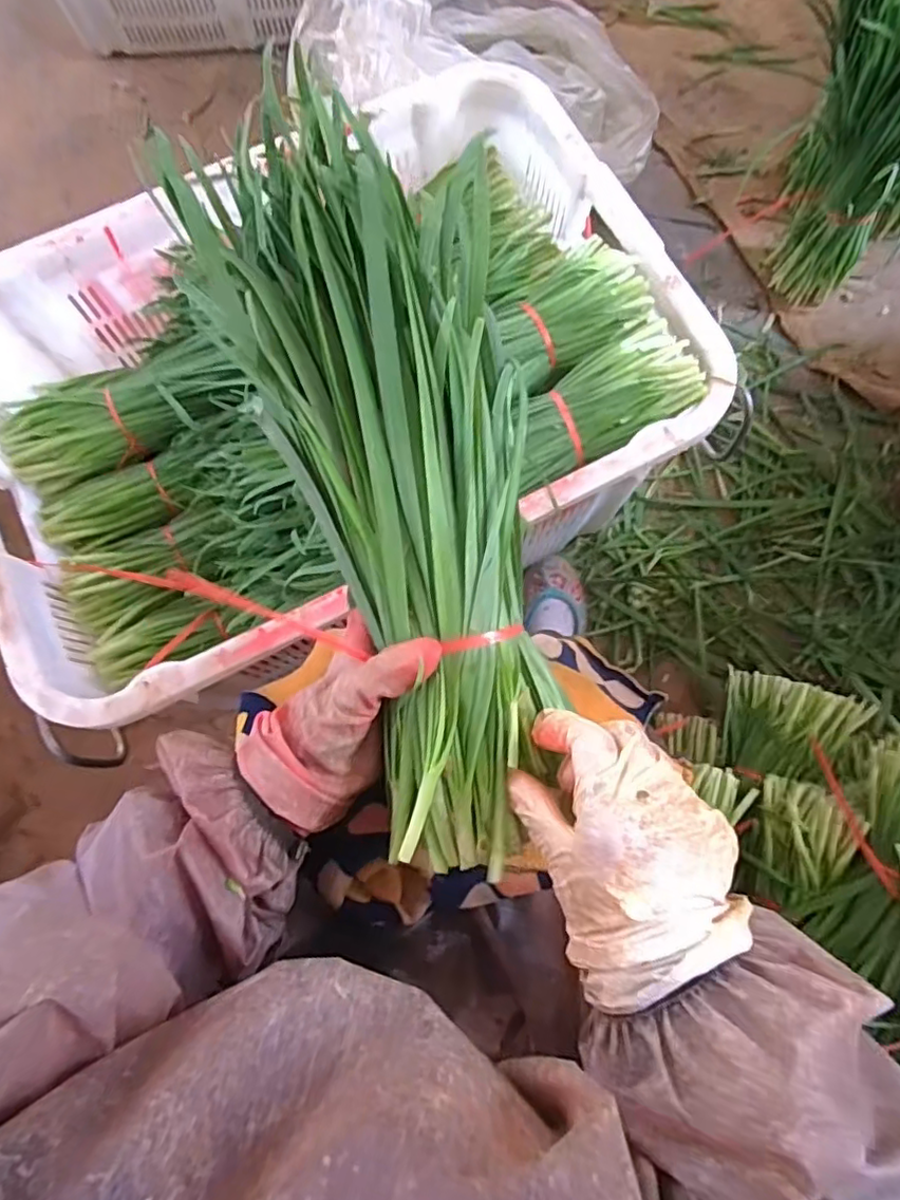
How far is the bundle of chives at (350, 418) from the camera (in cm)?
32.9
